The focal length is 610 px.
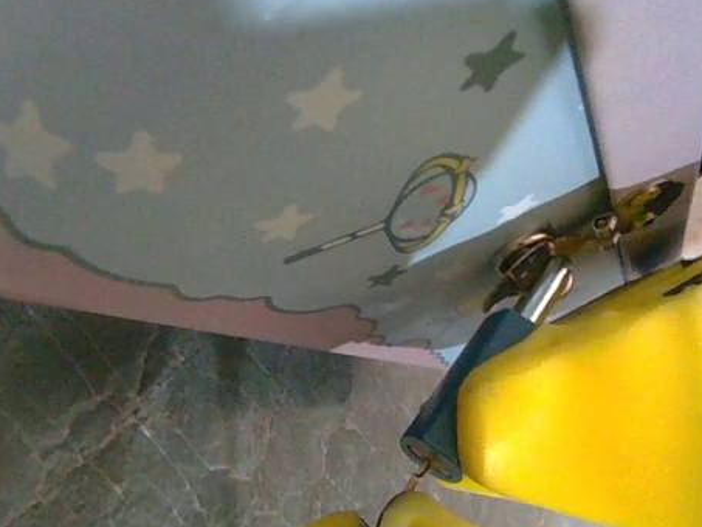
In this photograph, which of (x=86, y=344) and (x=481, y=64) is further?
(x=86, y=344)

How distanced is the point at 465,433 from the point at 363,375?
4.27 inches

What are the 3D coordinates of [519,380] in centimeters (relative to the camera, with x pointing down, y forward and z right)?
(1.5, 7.8, 2.2)

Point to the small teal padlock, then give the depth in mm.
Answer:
(467, 378), 83 mm

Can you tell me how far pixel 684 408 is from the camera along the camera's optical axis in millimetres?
74

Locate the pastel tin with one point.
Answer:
[185,120]

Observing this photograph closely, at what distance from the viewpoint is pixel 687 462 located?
0.072 metres

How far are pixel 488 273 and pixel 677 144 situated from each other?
37 mm

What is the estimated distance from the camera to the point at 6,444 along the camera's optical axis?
0.090 m

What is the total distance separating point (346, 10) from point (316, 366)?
0.124 m

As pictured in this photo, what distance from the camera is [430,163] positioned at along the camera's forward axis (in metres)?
0.076

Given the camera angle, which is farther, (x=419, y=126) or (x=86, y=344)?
(x=86, y=344)

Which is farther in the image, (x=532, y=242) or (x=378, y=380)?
(x=378, y=380)

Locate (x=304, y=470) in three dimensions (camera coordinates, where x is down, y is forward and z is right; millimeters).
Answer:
(50, 146, -11)

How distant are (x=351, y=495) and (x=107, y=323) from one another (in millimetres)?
81

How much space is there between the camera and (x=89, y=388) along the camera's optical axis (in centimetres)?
10.5

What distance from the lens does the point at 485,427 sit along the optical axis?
7.8cm

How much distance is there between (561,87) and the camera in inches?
2.78

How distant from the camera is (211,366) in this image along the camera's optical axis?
13.3 cm
